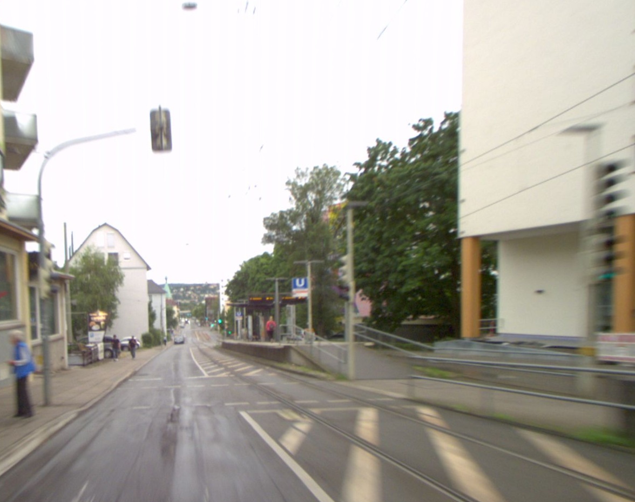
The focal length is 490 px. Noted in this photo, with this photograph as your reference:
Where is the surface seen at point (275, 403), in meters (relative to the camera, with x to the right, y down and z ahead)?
(-1.01, 3.61, 11.56)

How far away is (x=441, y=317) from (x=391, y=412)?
39776 millimetres

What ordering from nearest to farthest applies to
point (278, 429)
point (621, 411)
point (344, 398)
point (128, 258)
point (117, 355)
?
point (621, 411) → point (278, 429) → point (344, 398) → point (117, 355) → point (128, 258)

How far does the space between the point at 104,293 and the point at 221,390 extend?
157ft

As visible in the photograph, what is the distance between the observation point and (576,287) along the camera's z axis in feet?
92.3

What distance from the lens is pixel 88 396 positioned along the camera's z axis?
11702mm

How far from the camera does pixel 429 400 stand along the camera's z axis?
12.3 metres

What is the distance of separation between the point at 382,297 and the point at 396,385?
29253 mm

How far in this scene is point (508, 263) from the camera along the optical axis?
100 ft

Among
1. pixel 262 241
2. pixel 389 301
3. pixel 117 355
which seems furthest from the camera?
pixel 262 241

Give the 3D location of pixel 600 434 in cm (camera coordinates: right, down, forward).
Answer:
(418, 293, 892)

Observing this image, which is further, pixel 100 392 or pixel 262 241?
pixel 262 241

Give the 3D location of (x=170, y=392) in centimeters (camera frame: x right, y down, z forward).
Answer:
(-454, 435, 1445)

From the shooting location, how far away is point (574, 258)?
1114 inches

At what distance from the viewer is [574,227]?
25.7 m

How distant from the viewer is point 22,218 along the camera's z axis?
14.9 meters

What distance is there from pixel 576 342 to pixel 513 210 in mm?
7159

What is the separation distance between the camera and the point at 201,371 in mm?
21813

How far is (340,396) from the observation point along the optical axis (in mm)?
12799

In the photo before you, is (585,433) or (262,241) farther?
(262,241)

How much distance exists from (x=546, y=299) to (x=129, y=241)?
50626 millimetres

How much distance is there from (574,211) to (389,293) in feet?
57.7

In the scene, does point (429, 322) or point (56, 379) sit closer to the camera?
point (56, 379)
